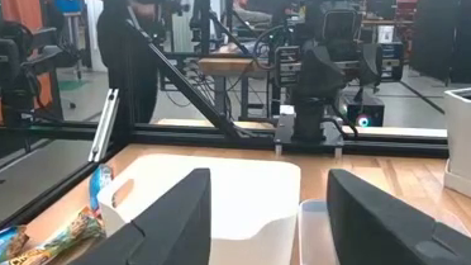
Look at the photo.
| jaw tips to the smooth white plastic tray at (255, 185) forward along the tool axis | 34.4 cm |
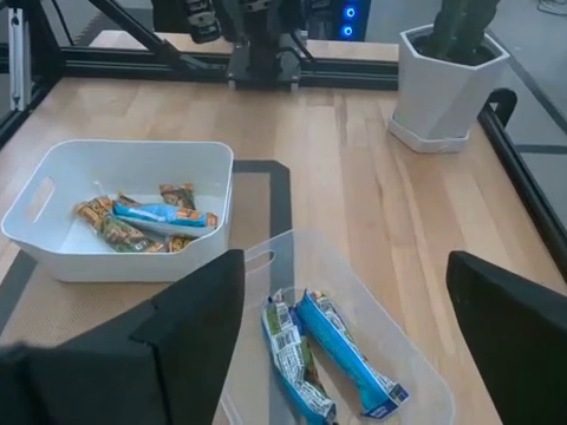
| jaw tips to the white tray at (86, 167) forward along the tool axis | 33.7 cm |
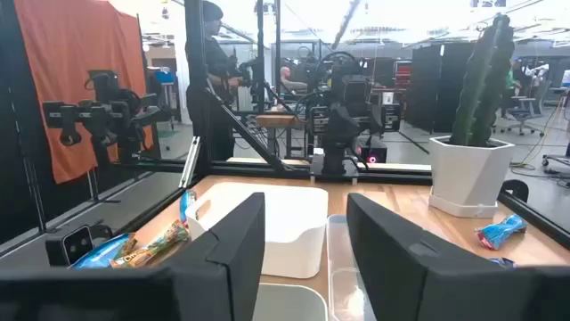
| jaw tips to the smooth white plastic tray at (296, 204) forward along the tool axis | 34.4 cm |
